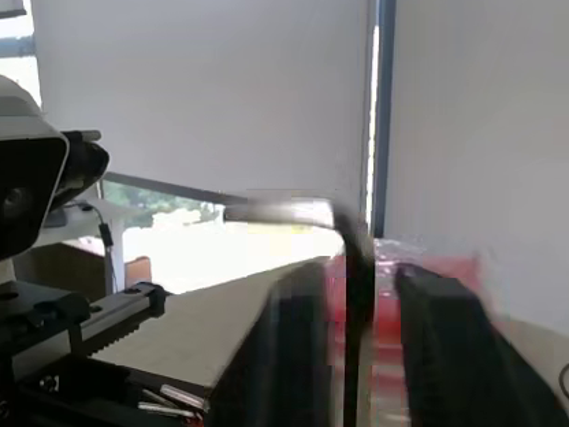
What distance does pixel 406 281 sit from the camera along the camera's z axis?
0.082 m

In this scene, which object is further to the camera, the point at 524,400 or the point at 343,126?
the point at 343,126

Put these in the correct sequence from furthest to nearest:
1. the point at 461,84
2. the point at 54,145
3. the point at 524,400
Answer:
the point at 461,84 > the point at 54,145 > the point at 524,400

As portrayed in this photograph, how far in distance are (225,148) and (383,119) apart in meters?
0.341

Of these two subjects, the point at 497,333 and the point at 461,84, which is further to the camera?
the point at 461,84

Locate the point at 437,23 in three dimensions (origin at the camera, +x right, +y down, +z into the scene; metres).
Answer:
(0.221, -0.274, 0.803)

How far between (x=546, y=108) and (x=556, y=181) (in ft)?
0.315

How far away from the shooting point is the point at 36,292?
152 millimetres

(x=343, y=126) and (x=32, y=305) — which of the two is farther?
(x=343, y=126)

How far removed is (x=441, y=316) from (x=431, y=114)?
31.41 inches

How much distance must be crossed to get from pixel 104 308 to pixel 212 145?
3.101ft

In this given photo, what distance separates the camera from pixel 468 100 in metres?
0.790

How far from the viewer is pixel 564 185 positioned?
0.712 metres

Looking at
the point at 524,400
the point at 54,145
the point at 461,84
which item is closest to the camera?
the point at 524,400

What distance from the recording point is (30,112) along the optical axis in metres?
0.134

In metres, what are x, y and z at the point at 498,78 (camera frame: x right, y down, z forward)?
(0.295, -0.185, 0.757)

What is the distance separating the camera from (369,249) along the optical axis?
3.51 inches

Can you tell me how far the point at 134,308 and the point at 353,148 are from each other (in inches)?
30.19

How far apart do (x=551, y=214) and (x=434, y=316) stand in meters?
0.745

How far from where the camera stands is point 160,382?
153 millimetres

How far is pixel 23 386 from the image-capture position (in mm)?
130

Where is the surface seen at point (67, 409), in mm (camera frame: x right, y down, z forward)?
(-50, 45, 121)

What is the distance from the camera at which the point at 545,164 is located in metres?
0.729
